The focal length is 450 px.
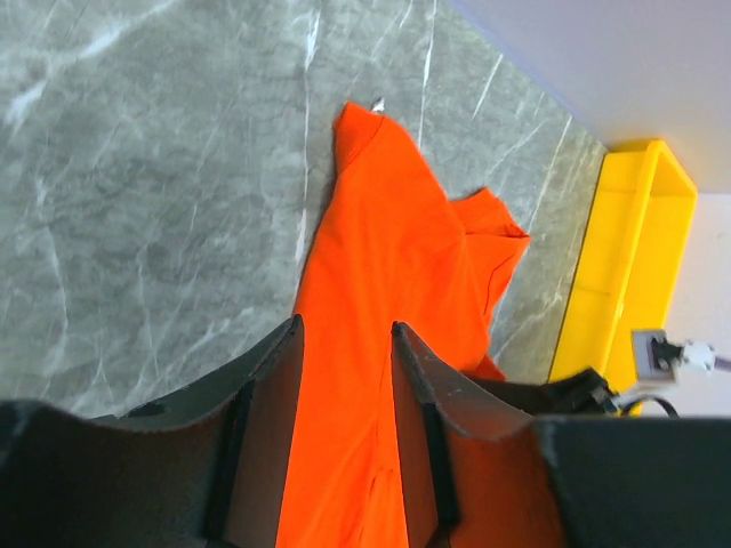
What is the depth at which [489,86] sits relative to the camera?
0.37 metres

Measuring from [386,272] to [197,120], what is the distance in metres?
0.16

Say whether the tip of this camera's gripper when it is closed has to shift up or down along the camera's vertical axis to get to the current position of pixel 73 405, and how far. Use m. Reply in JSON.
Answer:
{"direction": "down", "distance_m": 0.042}

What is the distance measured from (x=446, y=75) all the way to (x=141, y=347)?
0.27 m

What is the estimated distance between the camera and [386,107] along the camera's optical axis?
0.973 ft

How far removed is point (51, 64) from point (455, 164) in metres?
0.27

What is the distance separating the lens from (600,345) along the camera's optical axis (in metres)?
0.52

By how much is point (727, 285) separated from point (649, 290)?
0.10 meters

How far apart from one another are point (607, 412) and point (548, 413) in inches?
1.62

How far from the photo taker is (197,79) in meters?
0.21

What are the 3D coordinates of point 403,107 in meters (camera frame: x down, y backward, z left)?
(-0.117, -0.307, -0.028)

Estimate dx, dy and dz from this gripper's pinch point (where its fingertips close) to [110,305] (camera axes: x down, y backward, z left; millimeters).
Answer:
(-4, -57, 112)

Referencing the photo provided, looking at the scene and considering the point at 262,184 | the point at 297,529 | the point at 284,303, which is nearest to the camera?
the point at 262,184

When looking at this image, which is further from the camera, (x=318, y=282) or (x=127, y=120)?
(x=318, y=282)

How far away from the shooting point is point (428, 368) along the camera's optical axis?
0.10 meters

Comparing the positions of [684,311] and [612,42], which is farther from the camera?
[684,311]

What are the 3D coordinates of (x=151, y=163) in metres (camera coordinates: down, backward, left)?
(-0.052, -0.206, 0.099)

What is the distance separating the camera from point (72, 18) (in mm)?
176

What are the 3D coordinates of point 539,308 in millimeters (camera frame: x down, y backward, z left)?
(37, -516, -204)

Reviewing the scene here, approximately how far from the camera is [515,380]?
508 millimetres

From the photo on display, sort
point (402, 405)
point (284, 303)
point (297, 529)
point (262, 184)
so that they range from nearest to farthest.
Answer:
point (402, 405) → point (262, 184) → point (284, 303) → point (297, 529)

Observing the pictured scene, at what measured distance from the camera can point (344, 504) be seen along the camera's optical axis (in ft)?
1.06

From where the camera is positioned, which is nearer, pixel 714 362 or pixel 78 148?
pixel 78 148

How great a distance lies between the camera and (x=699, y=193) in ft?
2.23

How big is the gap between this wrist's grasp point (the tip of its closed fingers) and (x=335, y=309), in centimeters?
14.0

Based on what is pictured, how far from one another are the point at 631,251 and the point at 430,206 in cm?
32.6

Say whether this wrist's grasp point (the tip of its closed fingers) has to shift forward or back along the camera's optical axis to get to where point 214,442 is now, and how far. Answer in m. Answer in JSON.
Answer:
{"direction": "back", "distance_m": 0.084}
